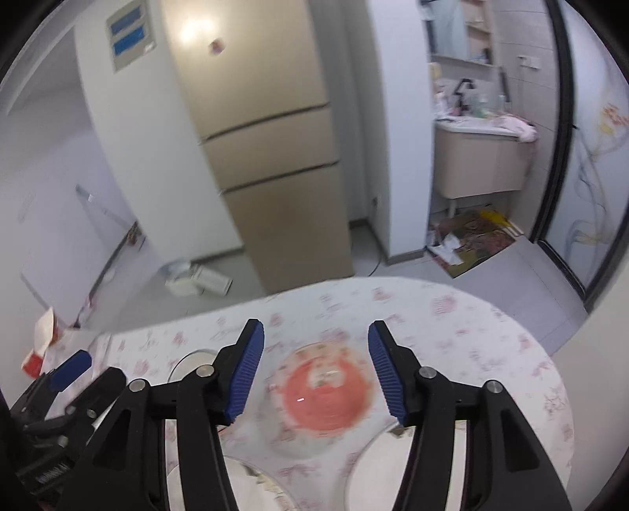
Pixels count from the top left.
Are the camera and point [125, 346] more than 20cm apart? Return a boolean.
True
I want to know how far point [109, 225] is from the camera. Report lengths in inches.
From the lens, point [109, 225] is about 87.7in away.
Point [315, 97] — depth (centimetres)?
Along the camera's viewing axis, point [315, 97] is 74.3cm out.
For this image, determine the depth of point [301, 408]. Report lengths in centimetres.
Point [301, 408] is at a depth of 27.7cm.
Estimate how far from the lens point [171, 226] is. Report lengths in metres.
Seen from the camera, point [171, 226] lies at a depth of 1.570m.
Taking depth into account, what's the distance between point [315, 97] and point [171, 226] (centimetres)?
The distance separating point [315, 97] and point [171, 226] is roughly 139.3cm.
